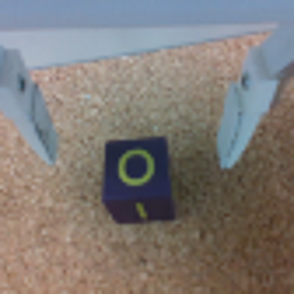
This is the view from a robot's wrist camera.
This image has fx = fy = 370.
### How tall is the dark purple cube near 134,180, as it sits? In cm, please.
3.5 centimeters.

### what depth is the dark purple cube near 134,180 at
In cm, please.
18.6 centimeters.

